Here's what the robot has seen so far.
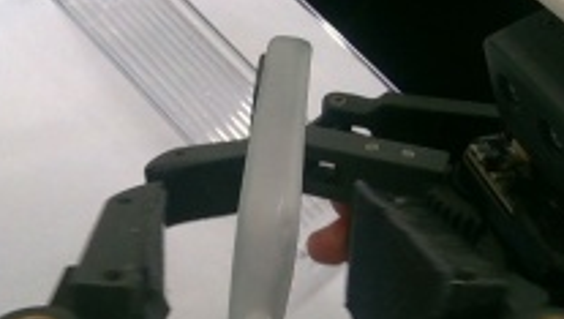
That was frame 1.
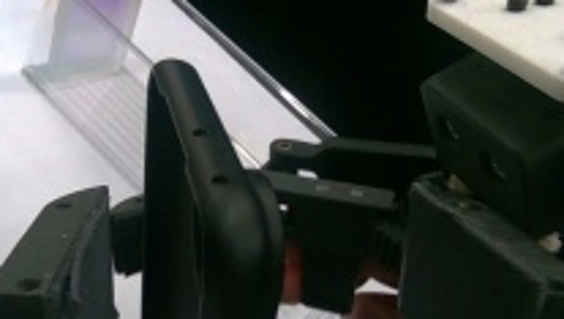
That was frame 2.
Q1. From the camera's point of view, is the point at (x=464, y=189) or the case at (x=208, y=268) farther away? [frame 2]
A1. The point at (x=464, y=189).

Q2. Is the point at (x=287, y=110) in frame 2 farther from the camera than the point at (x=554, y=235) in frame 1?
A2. Yes.

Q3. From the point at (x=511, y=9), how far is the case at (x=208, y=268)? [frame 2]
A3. About 9.5 cm.

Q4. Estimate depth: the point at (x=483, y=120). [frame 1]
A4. About 18.5 cm.

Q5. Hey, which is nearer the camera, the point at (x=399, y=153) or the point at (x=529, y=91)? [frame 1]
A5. The point at (x=529, y=91).

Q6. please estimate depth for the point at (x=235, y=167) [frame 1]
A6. About 17.8 cm.

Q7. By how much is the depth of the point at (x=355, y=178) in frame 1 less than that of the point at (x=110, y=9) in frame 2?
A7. 22.4 cm.

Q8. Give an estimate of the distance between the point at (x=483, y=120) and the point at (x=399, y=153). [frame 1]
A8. About 2.8 cm.

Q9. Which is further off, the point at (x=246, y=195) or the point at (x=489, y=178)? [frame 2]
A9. The point at (x=489, y=178).

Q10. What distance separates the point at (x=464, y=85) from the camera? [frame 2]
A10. About 15.5 cm.

